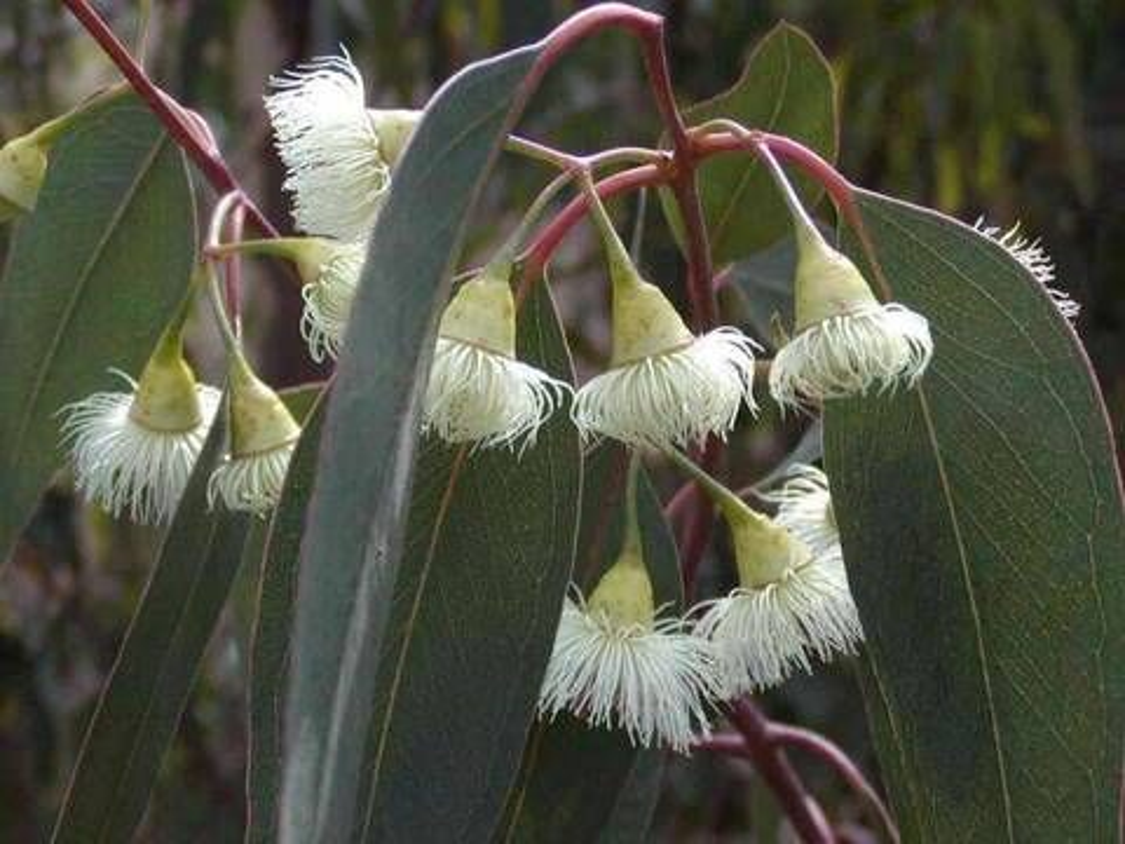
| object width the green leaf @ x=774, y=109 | 2.0cm |
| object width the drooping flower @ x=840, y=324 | 1.5cm |
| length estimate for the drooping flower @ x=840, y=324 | 2.7cm |
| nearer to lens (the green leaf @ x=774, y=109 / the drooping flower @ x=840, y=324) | the drooping flower |
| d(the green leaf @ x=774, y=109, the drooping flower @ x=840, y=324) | 9.4cm |
